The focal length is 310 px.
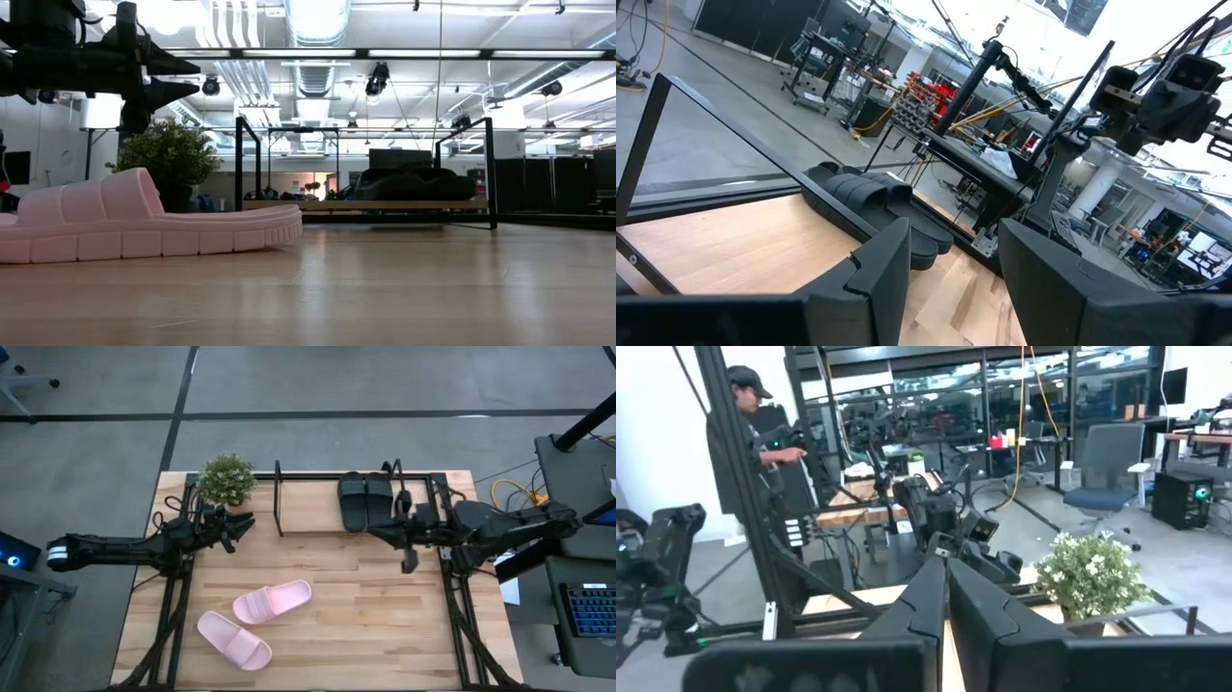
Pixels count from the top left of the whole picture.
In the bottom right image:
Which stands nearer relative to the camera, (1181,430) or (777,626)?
(777,626)

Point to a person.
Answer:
(745,399)

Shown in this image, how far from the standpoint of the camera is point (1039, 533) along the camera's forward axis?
3288 millimetres

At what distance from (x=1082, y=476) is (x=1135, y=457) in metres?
0.491

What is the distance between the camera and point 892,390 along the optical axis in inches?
176.77

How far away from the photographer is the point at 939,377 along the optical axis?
4463 mm

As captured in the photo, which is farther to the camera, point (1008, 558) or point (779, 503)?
point (779, 503)

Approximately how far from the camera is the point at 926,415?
4.590 metres

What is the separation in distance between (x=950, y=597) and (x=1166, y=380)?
15.539ft

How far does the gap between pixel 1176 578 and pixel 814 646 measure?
2.926 meters

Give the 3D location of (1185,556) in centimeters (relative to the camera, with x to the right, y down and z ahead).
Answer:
(216.7, 32.0, 253.9)

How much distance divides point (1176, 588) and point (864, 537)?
2.547 metres

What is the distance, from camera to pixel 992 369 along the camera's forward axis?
445.0 cm

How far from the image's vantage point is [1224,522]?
9.671ft

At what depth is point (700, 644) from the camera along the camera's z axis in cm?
73.6

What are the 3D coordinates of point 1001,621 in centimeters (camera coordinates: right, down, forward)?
(1.6, 2.1, 6.4)

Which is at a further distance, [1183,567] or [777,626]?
[1183,567]

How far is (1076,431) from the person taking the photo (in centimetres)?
450.4
